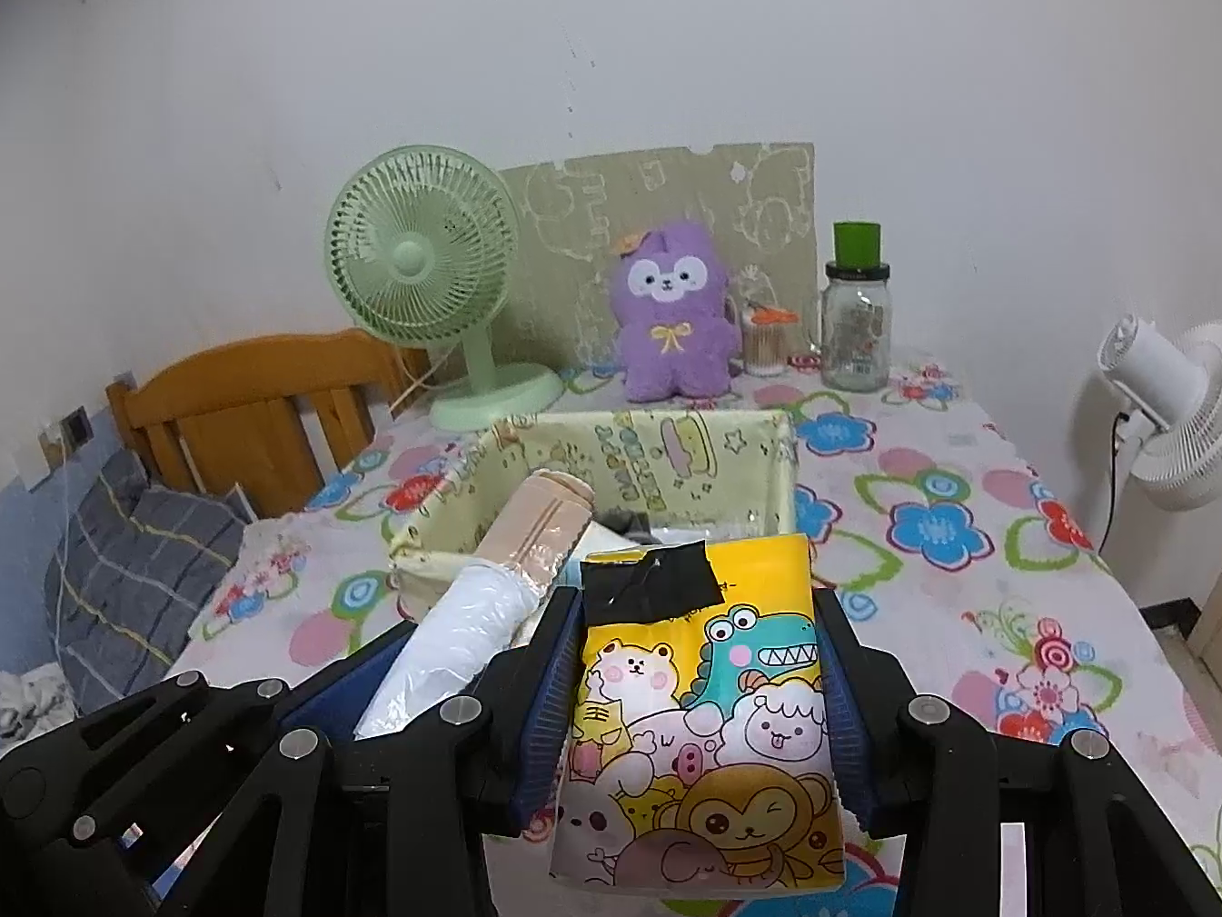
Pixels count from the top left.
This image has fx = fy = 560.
Operator: In this image, is the purple plush toy at <675, 340> narrower than 80 millimeters? Return a boolean.
Robot: false
Operator: Who's farther from the camera here, the yellow cartoon tissue pack at <695, 771> or the green desk fan at <422, 230>? Tell me briefly.
Robot: The green desk fan.
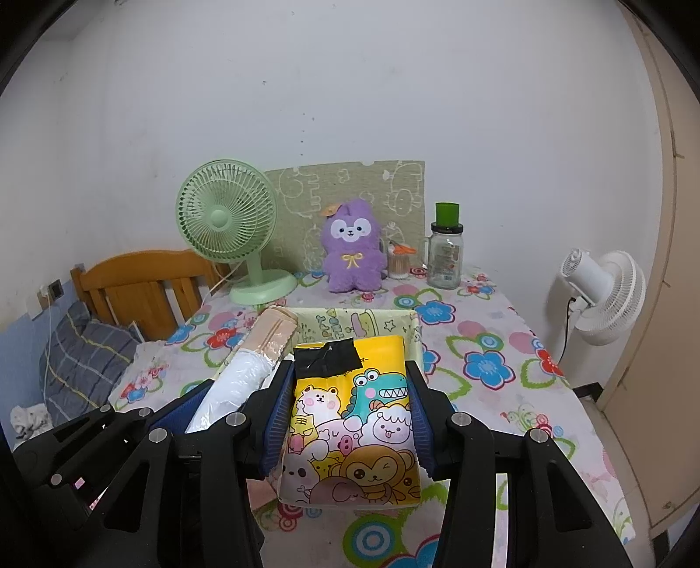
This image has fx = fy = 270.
Operator: Who's farther from the camera here, the yellow cartoon tissue pack at <348, 452> or the purple plush toy at <353, 263>? Tell me briefly.
Robot: The purple plush toy.
